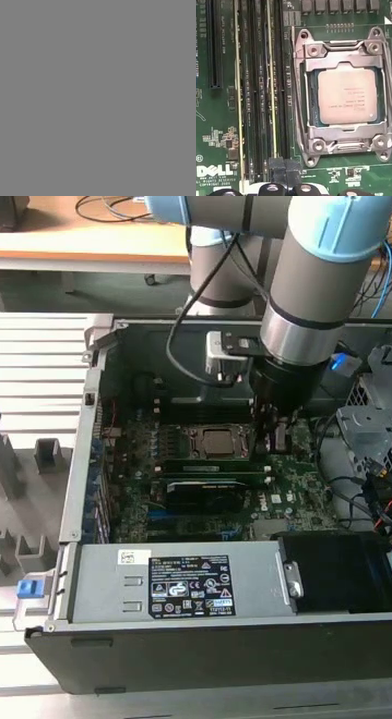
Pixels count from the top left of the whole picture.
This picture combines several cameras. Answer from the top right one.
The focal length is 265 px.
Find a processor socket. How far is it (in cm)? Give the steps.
Pixel: (347, 96)
Endpoints: (342, 40), (348, 152)
Size in the image = √((348 − 342)² + (152 − 40)²) = 112 px
Actual size ≈ 8.3 cm
Depth = focal length × actual size ÷ size in the image = 265 × 8.3 ÷ 112 = 19.6 cm
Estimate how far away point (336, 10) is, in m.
0.196
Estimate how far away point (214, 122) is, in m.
0.196
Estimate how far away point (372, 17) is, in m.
0.203
